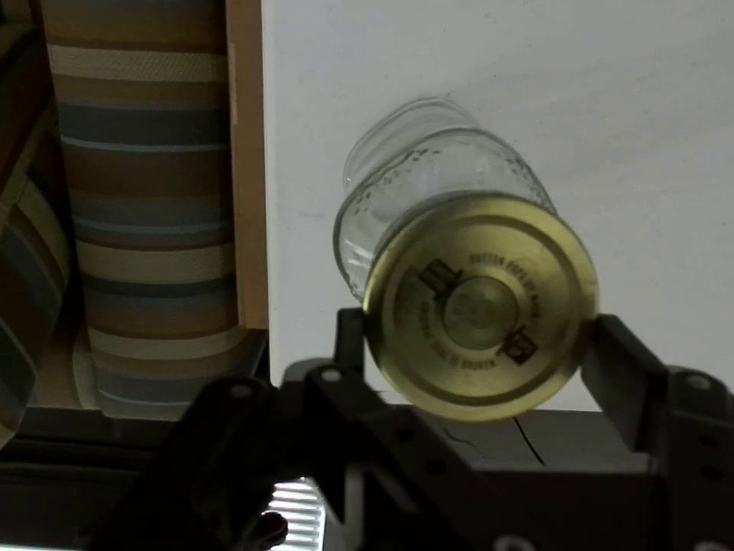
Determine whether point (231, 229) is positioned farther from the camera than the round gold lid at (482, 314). Yes
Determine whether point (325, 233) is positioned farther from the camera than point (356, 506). Yes
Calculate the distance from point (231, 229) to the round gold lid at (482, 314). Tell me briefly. Looks like 11.2 inches.
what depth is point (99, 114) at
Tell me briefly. 14.5 inches or so.
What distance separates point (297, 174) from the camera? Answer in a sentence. Point (297, 174) sits about 13.2 inches away.
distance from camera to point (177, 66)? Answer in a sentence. It's about 14.1 inches away.
